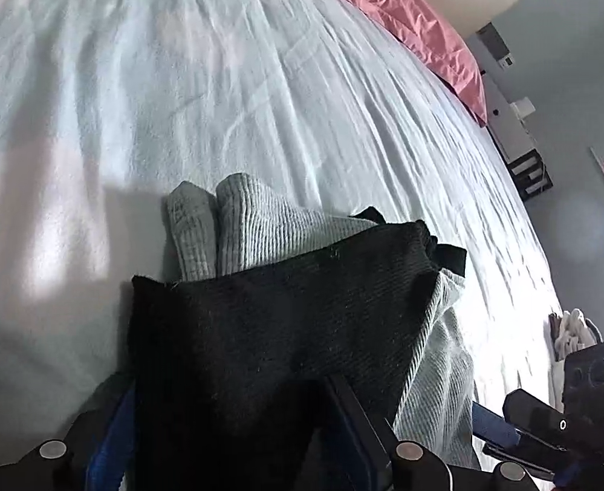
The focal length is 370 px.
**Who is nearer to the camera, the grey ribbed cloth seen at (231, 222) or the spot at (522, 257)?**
It looks like the grey ribbed cloth seen at (231, 222) is nearer.

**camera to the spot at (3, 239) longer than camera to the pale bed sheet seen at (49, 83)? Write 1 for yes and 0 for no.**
0

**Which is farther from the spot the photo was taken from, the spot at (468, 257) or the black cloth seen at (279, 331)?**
The spot at (468, 257).

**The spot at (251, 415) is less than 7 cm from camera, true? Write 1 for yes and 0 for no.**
0

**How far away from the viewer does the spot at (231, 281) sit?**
0.120 m or so.

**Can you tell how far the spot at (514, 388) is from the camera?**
I'd estimate 0.324 m.

